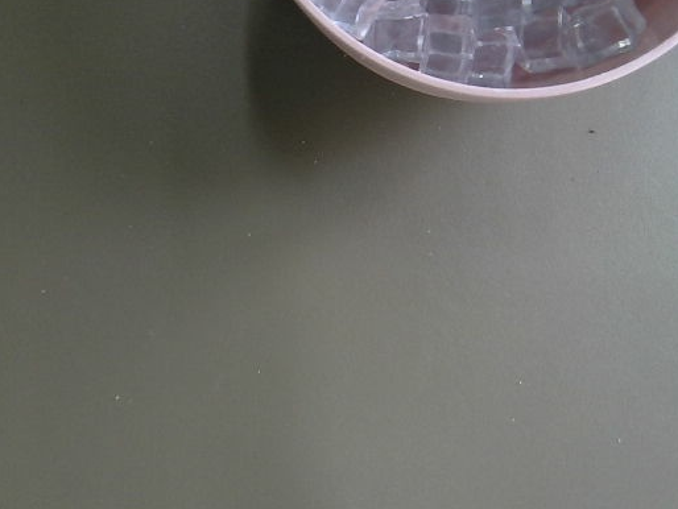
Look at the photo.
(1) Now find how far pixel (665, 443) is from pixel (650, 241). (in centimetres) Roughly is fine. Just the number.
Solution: 10
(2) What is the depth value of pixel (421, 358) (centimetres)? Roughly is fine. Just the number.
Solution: 31
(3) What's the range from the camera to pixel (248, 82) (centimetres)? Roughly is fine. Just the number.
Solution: 30
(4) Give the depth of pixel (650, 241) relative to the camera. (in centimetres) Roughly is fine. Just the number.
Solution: 31
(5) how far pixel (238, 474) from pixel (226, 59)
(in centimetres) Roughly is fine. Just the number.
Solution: 21
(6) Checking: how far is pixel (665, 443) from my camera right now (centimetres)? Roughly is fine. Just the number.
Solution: 31
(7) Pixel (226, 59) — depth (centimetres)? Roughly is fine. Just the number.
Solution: 30
